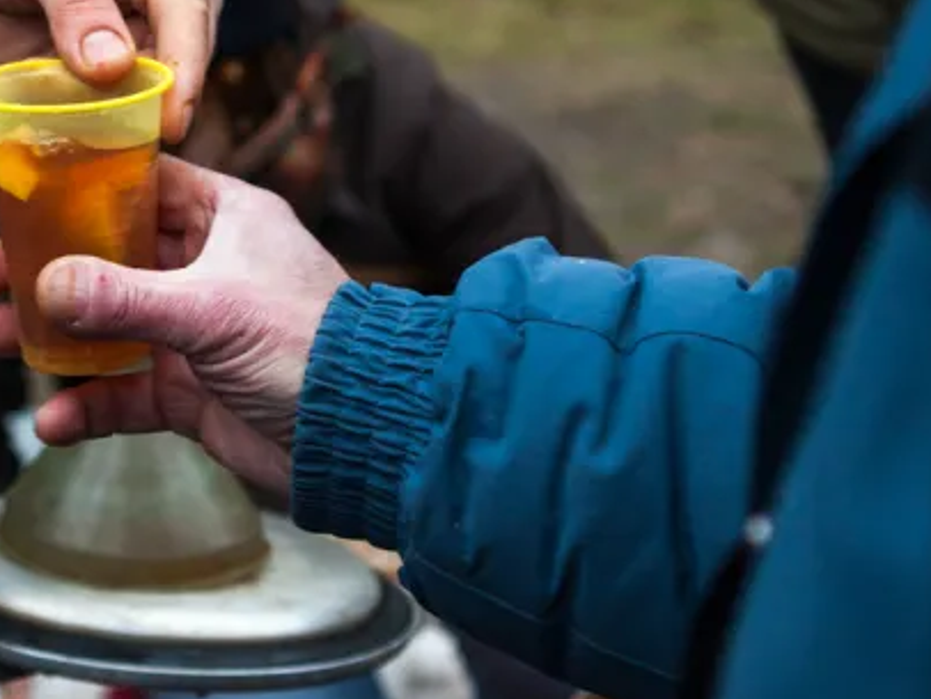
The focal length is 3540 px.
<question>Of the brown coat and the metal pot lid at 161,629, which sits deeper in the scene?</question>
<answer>the brown coat</answer>
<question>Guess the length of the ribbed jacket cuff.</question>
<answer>0.09m</answer>
